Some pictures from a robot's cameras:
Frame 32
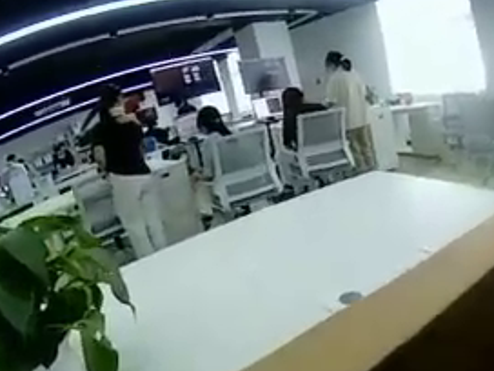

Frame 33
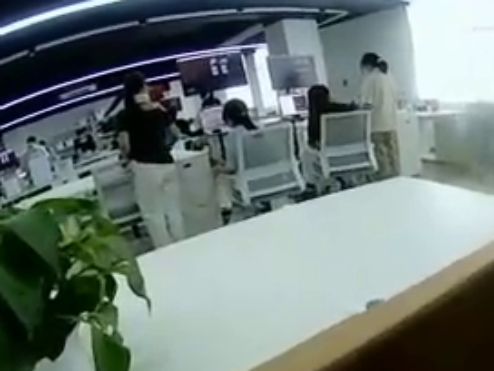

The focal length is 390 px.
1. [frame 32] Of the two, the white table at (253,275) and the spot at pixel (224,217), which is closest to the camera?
the white table at (253,275)
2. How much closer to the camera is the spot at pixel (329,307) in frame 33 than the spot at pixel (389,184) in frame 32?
0.61 meters
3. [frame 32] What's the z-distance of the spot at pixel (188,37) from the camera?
6.03 meters
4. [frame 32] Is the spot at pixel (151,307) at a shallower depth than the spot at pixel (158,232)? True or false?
true
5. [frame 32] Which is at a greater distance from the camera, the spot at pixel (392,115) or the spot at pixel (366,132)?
the spot at pixel (392,115)
